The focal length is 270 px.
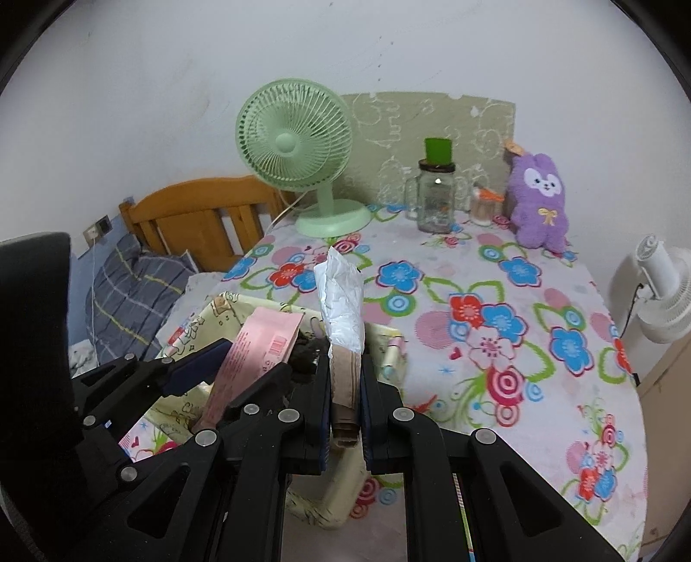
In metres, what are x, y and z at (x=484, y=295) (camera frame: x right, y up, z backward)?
(0.210, 0.001, -0.357)

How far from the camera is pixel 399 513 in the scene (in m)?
0.169

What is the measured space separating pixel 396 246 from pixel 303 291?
7.62 inches

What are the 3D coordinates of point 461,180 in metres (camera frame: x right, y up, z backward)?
(0.278, 0.273, -0.541)

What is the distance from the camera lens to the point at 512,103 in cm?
37.2

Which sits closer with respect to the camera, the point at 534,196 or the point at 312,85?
the point at 312,85

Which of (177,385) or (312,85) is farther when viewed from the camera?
(312,85)

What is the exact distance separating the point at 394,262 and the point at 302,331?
0.250 m

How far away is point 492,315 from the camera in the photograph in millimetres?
325

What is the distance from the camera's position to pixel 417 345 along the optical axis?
12.17 inches

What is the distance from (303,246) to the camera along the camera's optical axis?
526mm

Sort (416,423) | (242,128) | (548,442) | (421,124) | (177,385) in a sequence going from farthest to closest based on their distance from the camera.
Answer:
(421,124) → (242,128) → (548,442) → (177,385) → (416,423)

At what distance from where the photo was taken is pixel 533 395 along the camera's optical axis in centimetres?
22.6

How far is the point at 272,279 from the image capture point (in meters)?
0.453

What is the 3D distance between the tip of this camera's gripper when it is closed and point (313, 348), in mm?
86

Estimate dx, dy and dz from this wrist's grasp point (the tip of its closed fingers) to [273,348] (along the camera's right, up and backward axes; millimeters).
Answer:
(-45, 4, -30)

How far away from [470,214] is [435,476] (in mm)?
598

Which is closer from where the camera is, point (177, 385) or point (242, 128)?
point (177, 385)

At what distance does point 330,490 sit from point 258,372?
0.083 metres

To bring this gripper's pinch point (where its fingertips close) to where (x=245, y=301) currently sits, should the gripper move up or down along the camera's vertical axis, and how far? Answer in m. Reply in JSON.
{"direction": "up", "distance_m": 0.031}

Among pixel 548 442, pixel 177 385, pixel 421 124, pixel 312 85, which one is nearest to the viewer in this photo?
pixel 177 385

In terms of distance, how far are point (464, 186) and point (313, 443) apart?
0.640m

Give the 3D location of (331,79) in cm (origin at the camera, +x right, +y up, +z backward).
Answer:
(-2.8, 49.8, -46.2)

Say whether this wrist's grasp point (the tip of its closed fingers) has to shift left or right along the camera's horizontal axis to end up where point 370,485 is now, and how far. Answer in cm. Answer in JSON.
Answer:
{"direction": "right", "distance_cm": 2.3}

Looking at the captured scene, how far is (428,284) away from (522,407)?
228mm

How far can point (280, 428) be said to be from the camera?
7.2 centimetres

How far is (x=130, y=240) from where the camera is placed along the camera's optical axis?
952 mm
